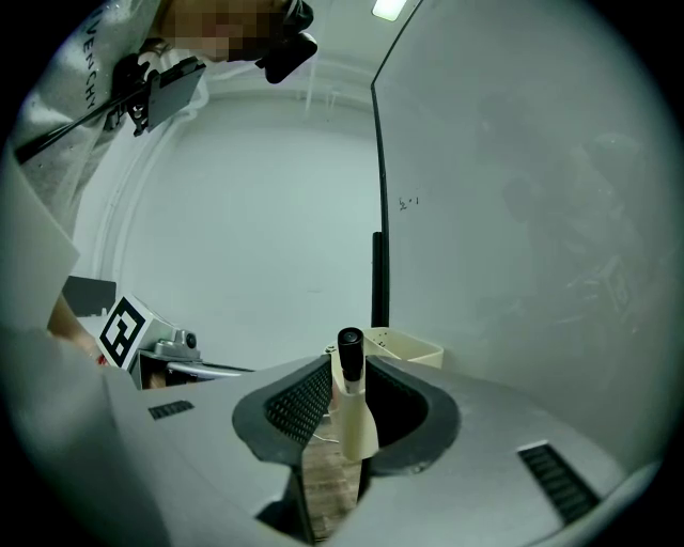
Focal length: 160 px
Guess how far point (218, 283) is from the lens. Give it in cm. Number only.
111.8

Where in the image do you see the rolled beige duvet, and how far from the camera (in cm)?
No rolled beige duvet in this image.

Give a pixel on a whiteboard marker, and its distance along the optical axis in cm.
(351, 355), 9.9 centimeters

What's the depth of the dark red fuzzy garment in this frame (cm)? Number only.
Not found.

